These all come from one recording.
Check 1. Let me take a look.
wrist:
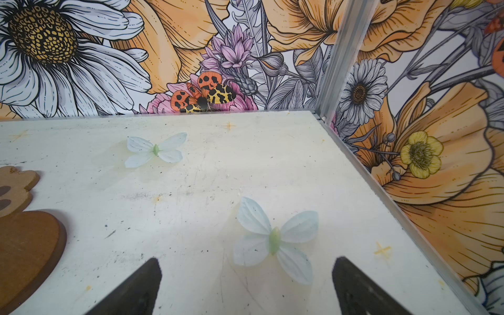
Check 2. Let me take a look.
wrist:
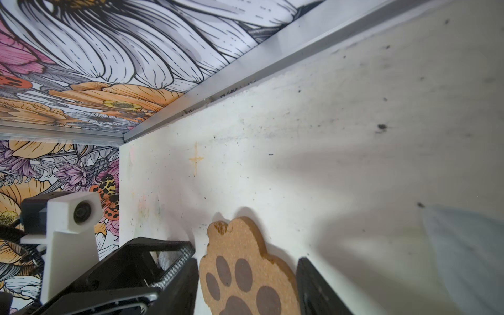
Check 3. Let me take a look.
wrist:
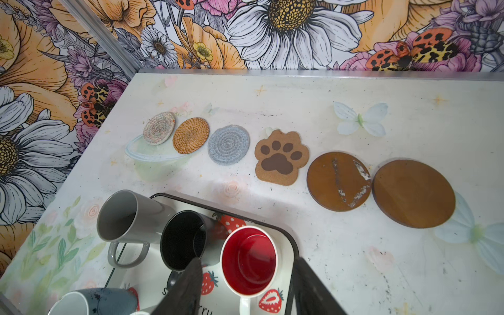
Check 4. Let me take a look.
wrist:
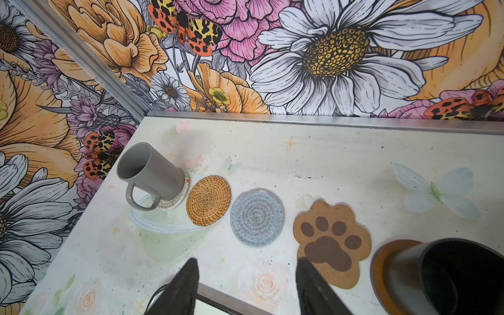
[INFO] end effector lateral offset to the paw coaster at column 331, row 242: 14.2 cm to the right
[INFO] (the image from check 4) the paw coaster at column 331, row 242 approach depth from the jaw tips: 14.3 cm
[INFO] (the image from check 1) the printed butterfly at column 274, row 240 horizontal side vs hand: Right
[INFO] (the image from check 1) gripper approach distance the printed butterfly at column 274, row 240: 8.6 cm
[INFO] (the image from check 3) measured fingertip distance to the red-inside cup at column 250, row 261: 25.1 cm
